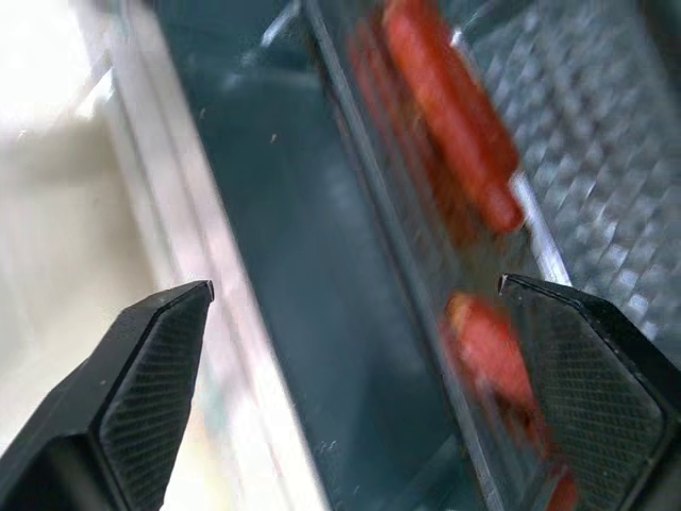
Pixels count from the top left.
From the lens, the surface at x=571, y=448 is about 7.6cm away.
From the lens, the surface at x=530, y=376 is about 9.1cm away.
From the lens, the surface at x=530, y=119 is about 23.5cm away.
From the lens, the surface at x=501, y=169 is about 17.0cm away.
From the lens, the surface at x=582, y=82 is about 21.7cm away.
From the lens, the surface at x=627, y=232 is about 21.7cm away.
